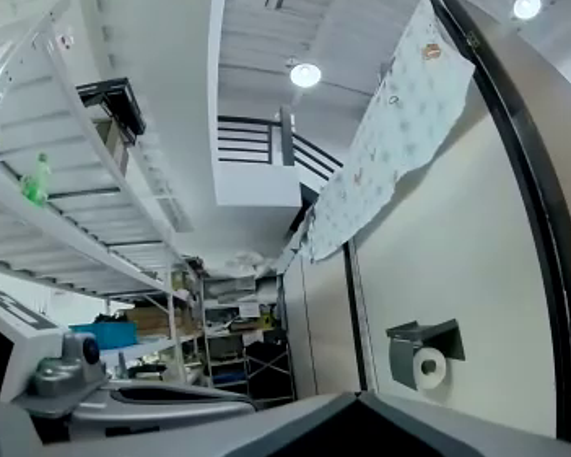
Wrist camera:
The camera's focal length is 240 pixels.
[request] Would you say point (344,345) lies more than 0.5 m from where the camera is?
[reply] yes
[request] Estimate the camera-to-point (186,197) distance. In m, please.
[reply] 2.96
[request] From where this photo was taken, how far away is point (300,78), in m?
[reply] 4.26
